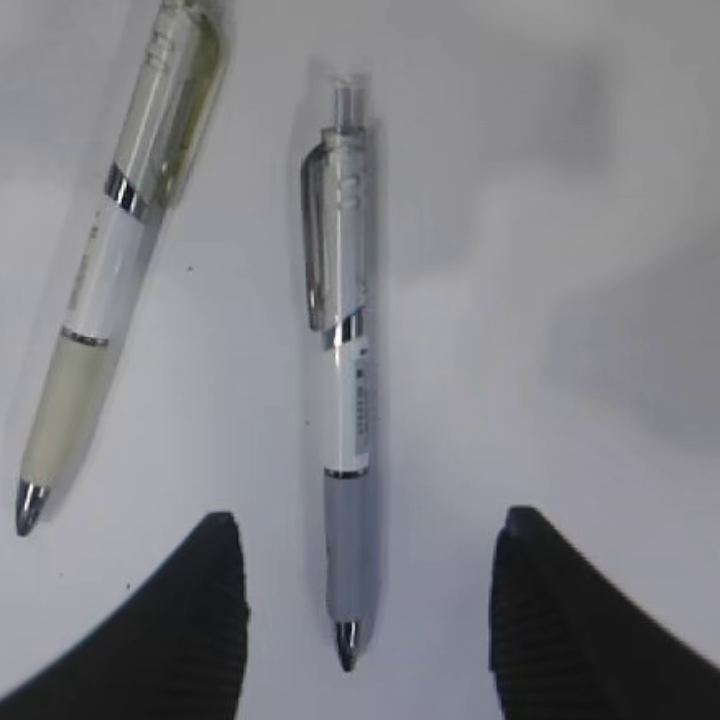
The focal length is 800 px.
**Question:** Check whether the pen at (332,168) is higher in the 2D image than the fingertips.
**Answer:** yes

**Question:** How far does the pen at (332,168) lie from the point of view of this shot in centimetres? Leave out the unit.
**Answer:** 19.1

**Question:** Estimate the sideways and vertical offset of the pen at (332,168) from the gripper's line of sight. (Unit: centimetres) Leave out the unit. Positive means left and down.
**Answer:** (0.5, -3.6)

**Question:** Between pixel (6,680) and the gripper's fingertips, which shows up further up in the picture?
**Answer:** the gripper's fingertips

